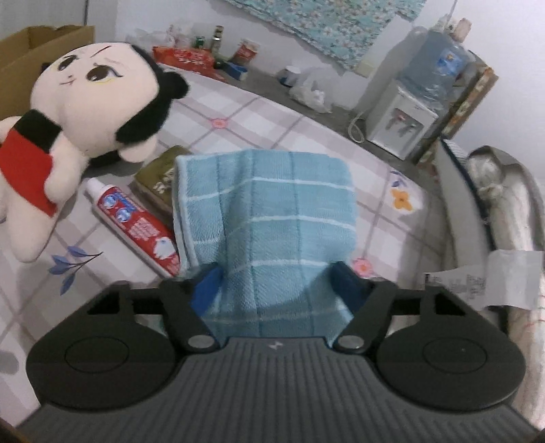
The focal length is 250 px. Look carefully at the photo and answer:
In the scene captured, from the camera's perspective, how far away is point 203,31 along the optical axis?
120.9 cm

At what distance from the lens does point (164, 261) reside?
15.3 centimetres

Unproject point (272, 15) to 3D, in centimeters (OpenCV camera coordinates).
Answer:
(-5.1, -115.3, 110.3)

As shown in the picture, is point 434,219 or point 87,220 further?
point 434,219

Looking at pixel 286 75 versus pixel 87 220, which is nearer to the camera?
pixel 87 220

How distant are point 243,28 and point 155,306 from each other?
1636 millimetres

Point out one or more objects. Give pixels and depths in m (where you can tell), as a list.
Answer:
- light blue checked towel (268,211): 0.141 m
- water dispenser (408,115)
- toothpaste tube (136,224): 0.155 m
- olive packet (159,177): 0.173 m

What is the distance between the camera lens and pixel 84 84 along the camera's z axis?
0.395 ft

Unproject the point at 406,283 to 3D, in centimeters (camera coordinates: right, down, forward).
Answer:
(12.1, 6.1, 22.1)

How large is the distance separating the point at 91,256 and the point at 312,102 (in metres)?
1.22

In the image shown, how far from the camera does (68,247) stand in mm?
143

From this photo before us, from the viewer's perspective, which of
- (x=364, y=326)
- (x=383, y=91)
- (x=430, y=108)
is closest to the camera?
(x=364, y=326)

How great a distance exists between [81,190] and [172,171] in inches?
3.73

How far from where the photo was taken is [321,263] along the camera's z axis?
12.9 centimetres

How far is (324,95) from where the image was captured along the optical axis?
1179mm

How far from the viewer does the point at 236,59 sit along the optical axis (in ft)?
4.37

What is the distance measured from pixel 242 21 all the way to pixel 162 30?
0.48m

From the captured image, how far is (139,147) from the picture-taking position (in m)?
0.17
